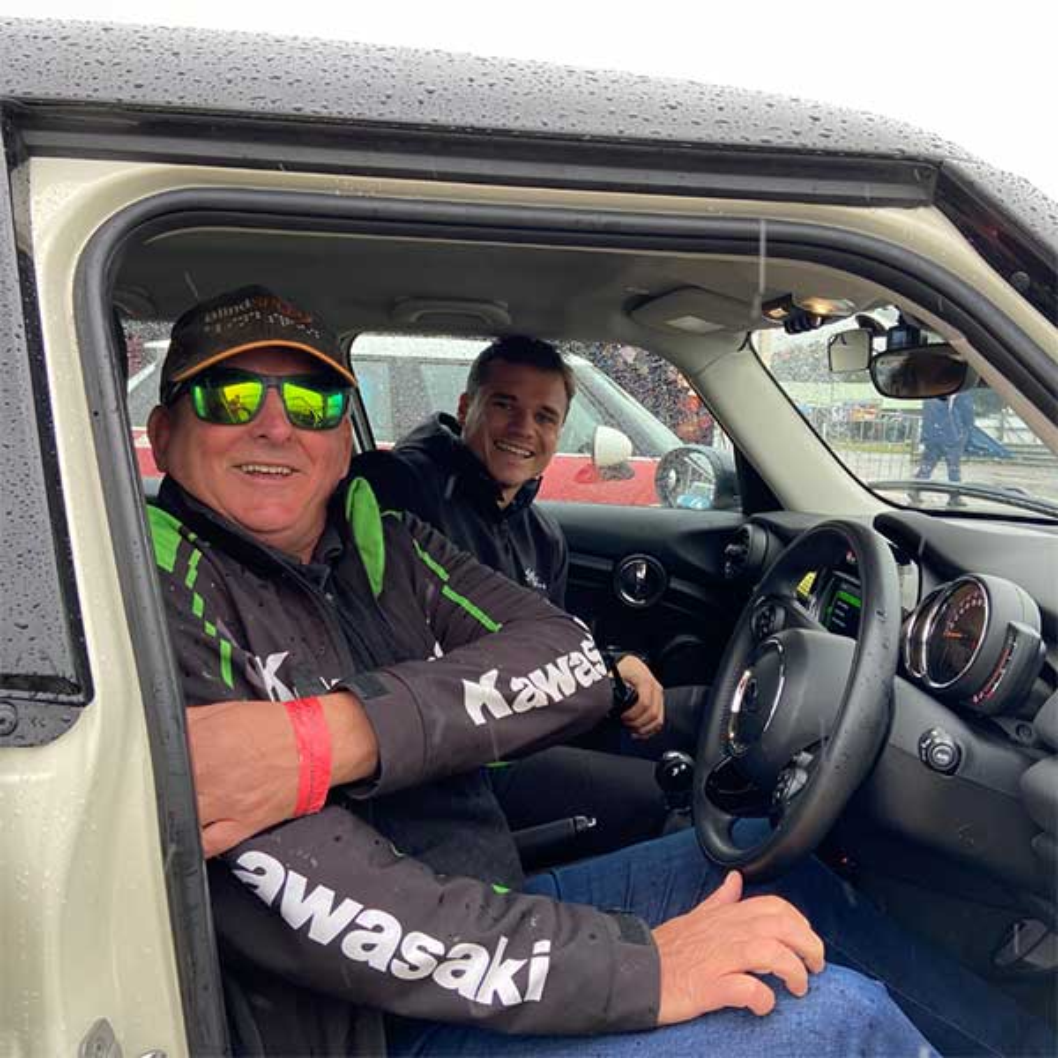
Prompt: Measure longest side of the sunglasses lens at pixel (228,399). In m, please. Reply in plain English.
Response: My estimate is 0.06 m.

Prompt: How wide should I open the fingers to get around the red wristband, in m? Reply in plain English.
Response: The red wristband: about 0.02 m.

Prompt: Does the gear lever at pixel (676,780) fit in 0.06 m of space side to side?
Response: yes

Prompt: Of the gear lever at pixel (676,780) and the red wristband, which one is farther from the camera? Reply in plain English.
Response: The gear lever is further away.

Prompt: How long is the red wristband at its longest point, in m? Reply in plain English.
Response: Estimated 0.08 m.

